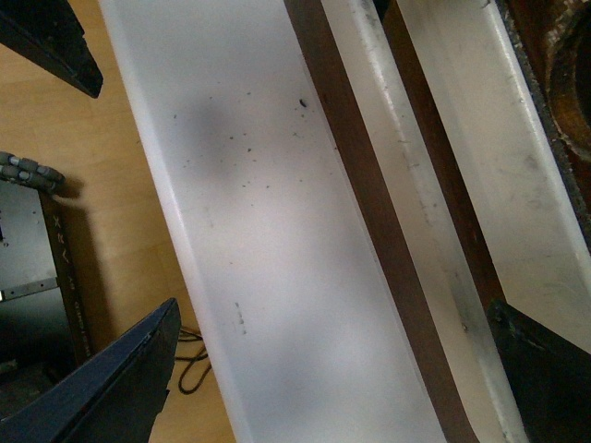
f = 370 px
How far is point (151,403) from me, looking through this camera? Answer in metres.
0.084 metres
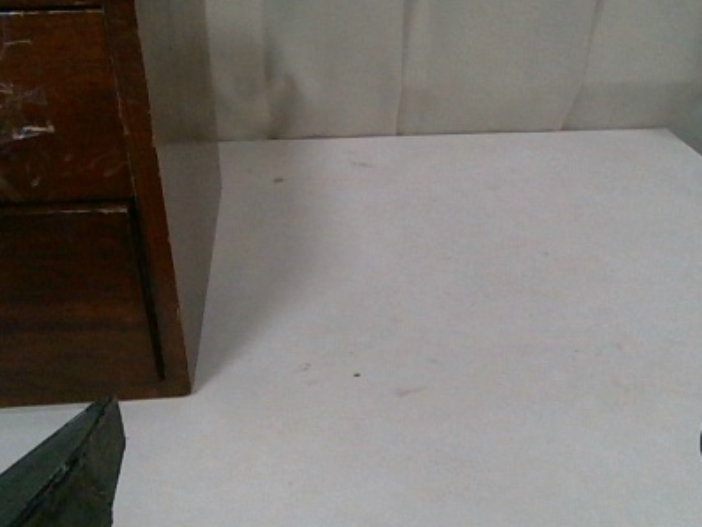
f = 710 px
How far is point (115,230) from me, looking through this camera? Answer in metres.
0.312 metres
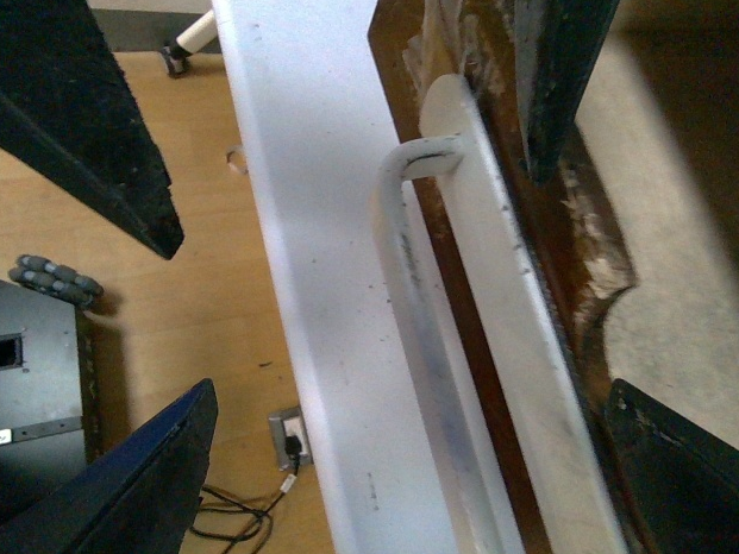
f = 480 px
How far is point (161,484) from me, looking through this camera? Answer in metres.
0.076 metres
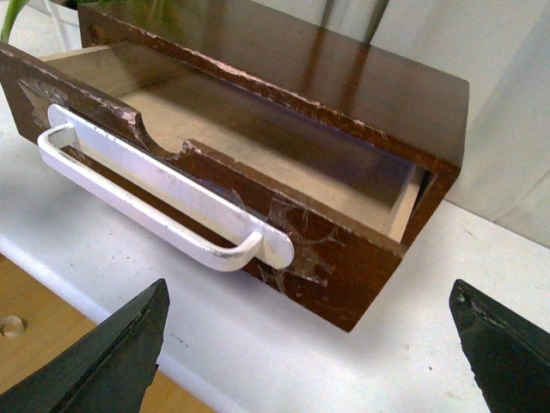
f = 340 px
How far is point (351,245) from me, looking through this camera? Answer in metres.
0.182 metres
